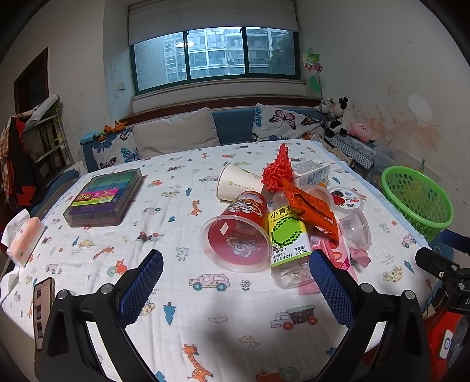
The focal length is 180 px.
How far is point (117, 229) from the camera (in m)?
0.324
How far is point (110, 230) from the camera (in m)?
0.320
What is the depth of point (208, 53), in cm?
157.8
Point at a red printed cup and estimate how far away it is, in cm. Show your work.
Pixel: (235, 241)
Endpoints: (231, 203), (239, 272)
Size in the image = sqrt((239 - 231)^2 + (272 - 203)^2) = 69 px
Actual size: about 9.7 cm
Distance = focal length * actual size / size in the image = 180 * 9.7 / 69 = 25.3 cm
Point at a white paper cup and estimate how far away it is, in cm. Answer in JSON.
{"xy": [235, 181], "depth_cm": 33.0}
